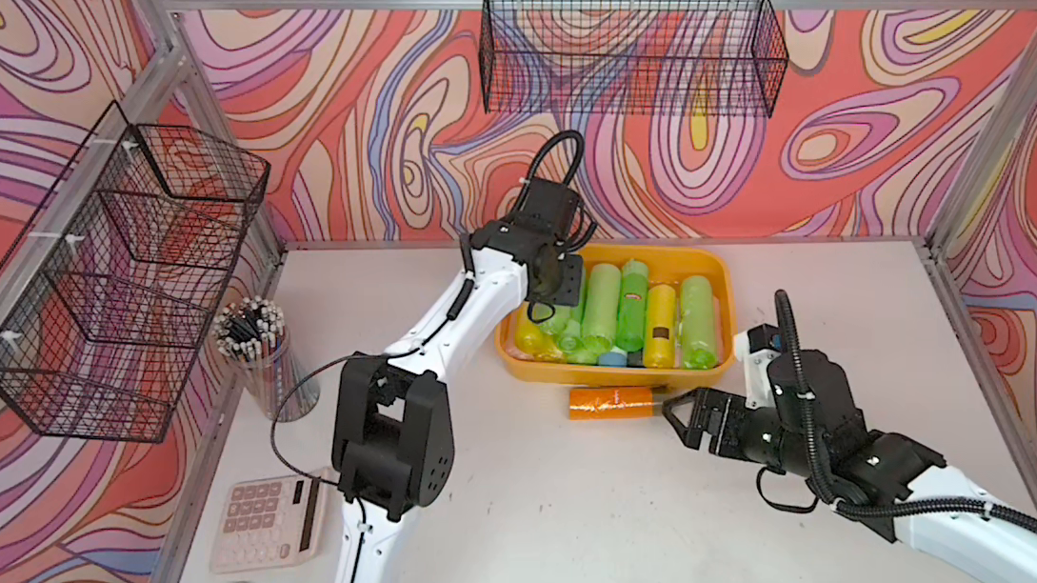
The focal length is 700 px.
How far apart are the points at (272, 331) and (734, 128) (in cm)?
74.1
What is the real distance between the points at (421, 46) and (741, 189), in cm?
56.2
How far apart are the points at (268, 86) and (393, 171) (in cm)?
22.2
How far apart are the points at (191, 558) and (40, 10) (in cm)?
64.8
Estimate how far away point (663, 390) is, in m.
0.993
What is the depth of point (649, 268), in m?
1.104
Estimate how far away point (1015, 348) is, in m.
1.063
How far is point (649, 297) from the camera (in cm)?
104.9
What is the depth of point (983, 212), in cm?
114.8
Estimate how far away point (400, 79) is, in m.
1.027
